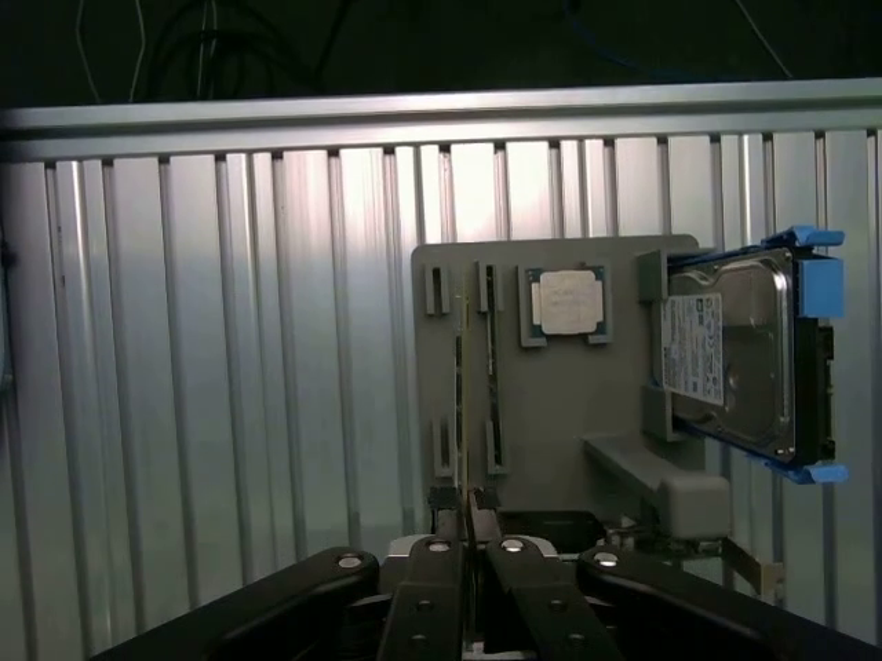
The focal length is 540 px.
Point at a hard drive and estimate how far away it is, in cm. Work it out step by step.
Position in the image: (764, 402)
Opposite edges: (745, 253), (750, 451)
Apparent size = √((750 − 745)² + (451 − 253)²) = 198 px
Actual size ≈ 10.2 cm
Distance = focal length × actual size / apparent size = 540 × 10.2 / 198 = 27.8 cm
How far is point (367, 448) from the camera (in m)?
0.393
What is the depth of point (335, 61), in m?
1.184
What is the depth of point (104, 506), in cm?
38.9
